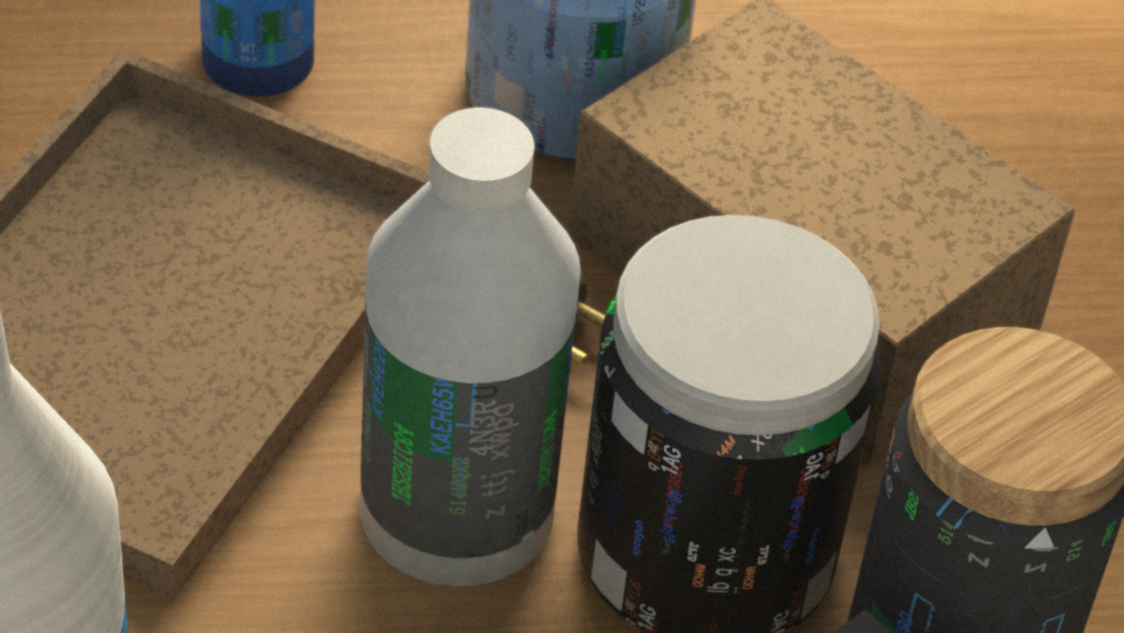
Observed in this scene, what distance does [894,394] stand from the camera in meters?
0.946

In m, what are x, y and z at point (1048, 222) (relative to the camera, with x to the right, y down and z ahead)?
(0.165, -0.032, 0.965)

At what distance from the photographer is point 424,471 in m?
0.883

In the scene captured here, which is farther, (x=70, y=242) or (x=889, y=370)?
(x=70, y=242)

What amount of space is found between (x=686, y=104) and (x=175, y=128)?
19.6 cm

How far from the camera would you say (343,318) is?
0.973 metres

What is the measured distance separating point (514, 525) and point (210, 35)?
254mm

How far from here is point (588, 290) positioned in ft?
3.329

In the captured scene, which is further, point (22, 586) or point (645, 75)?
point (645, 75)

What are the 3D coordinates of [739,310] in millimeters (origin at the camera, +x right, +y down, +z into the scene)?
(53, -2, 848)

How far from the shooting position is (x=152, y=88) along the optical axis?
105.4 centimetres

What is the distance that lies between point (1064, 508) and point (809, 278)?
4.37 inches

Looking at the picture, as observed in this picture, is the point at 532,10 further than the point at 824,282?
Yes

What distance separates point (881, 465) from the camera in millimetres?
970

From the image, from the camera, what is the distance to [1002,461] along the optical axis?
31.51 inches

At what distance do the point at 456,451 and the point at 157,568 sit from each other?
0.355ft

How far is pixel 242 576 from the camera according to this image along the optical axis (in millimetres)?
919

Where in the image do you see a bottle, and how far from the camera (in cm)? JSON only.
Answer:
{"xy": [466, 361], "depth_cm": 84.1}

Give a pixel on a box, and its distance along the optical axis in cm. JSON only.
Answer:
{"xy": [824, 176], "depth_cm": 97.2}
